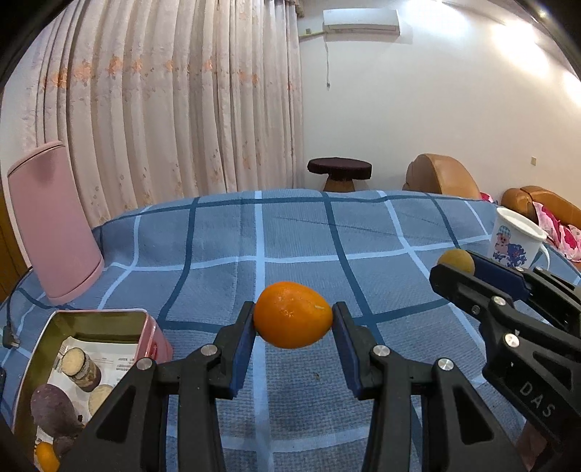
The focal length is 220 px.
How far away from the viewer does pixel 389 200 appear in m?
0.342

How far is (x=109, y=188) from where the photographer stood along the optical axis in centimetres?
71.0

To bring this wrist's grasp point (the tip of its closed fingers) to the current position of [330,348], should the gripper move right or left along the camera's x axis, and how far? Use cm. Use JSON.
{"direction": "right", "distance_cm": 3.3}

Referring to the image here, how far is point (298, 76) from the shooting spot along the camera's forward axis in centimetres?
185.2

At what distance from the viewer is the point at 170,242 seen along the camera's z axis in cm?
29.8

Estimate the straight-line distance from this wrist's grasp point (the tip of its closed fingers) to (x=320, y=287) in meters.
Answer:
0.115

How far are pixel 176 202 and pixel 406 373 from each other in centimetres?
38.3

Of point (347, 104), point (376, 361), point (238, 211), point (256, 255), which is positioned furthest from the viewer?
point (347, 104)

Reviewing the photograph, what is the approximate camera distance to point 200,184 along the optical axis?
125.9 cm

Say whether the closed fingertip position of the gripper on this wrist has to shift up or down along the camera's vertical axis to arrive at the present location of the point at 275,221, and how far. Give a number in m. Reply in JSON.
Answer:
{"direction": "up", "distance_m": 0.076}

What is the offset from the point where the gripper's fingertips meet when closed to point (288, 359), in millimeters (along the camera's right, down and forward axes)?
(-4, 54, 37)

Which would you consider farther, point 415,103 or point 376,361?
point 415,103

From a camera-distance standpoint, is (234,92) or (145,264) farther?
(234,92)

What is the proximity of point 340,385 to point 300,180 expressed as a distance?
2.478m

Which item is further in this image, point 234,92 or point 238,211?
point 234,92

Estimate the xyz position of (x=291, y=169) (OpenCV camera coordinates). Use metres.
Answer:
(-0.010, -0.842, 2.231)

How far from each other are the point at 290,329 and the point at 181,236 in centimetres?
26.9

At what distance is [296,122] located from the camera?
6.848ft

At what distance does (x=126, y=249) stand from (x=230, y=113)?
134.7 centimetres

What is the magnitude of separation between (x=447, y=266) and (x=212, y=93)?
141.4 centimetres

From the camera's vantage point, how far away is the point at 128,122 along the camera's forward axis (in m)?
0.686

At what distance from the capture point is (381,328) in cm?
19.0

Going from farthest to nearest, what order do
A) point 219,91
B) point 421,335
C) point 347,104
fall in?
point 347,104 > point 219,91 > point 421,335

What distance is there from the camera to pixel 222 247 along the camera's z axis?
0.295 meters

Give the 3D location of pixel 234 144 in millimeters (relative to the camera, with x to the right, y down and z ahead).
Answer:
(-402, -727, 1374)

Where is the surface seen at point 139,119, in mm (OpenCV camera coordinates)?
(-724, -620, 733)

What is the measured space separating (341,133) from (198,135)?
1.651m
